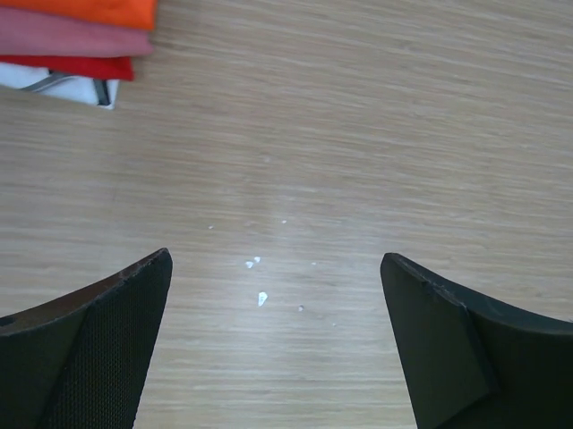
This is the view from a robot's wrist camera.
Q: Does the right half of the photo contain less or more of the red cloth at pixel (x=118, y=67) than the left half?
A: less
Q: Would turning the camera left swing it toward or away from the orange t-shirt at pixel (x=134, y=13)?
A: toward
